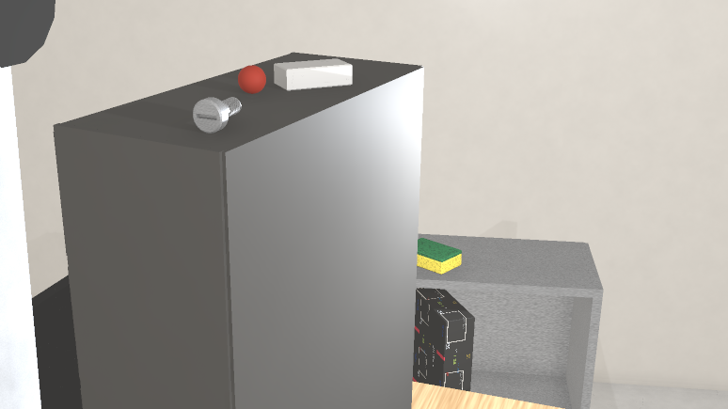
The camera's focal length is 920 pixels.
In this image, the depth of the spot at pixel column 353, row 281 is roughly 101.7 cm.
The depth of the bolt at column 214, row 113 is 79.2 cm.
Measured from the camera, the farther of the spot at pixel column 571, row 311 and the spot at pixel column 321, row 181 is the spot at pixel column 571, row 311.
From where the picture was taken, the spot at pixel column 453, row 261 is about 162.0 cm away.
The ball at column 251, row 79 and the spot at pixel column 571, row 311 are 106.8 cm apart.
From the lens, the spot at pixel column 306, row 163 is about 87.5 cm away.
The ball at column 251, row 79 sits 93.4 cm from the camera.
